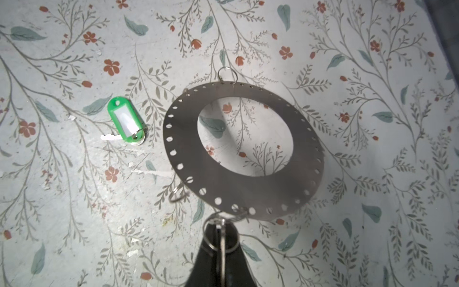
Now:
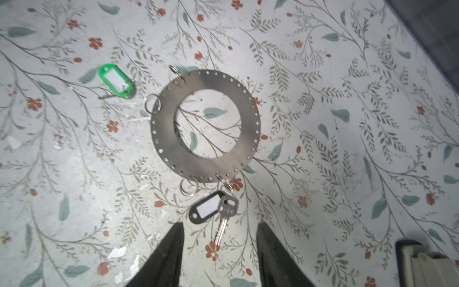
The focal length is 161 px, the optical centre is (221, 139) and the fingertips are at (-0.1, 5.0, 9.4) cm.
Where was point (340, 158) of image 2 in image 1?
[358, 263]
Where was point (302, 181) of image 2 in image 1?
[310, 281]
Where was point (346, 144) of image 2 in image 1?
[369, 248]
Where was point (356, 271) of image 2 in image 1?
out of view
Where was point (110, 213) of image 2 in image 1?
[89, 276]
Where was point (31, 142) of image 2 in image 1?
[15, 174]
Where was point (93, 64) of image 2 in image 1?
[104, 93]
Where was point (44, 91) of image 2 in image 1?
[41, 114]
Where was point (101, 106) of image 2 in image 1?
[103, 146]
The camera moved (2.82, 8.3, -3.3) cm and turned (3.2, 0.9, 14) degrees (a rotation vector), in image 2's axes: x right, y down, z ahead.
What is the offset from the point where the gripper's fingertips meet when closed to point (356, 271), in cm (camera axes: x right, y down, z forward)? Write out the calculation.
Same point in image 1: out of view, so can't triangulate
Depth by eye ≈ 20.5 cm
Right of the camera ≈ 17.3 cm
Down from the camera ≈ 15.7 cm
From the fingertips = (right, down, depth) − fingertips = (17.3, 15.7, 20.5) − (-0.1, 5.0, 9.4) = (17.4, 10.7, 11.1) cm
Between the fingers? no
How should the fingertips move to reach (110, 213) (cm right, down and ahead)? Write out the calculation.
Same point in image 1: (89, 276)
Lens distortion: small
Corrected for the turn = (89, 276) rotated by (-3.2, -0.9, -14) degrees = (118, 325)
Parallax in y = 325 − 213 = 112 px
Pixels from centre = 325 − 139 = 186 px
Depth = (focal length × move down − pixels from centre × move ahead) / parallax = (161 × 8.3 − 186 × (-3.3)) / 112 = (1336.3 − (-613.8)) / 112 = 1950.1 / 112 = 17.4 cm
Right of the camera ≈ -12.0 cm
Down from the camera ≈ 7.5 cm
From the fingertips = (right, down, depth) − fingertips = (-12.0, 7.5, 17.4) − (-0.1, 5.0, 9.4) = (-11.9, 2.5, 8.0) cm
Between the fingers? no
